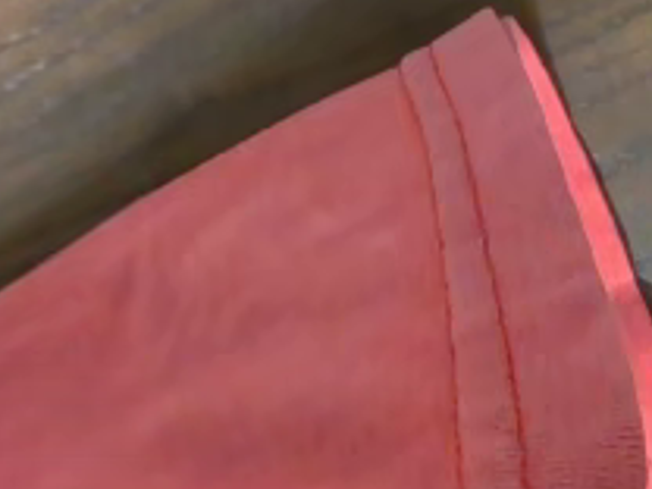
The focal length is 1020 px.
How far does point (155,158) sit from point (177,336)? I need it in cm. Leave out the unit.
3.6

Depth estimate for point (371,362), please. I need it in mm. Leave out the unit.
193

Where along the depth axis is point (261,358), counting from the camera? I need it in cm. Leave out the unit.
20.3

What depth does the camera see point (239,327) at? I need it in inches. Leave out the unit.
8.1

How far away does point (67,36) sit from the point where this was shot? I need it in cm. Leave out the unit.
21.1

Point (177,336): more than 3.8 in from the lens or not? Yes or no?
yes

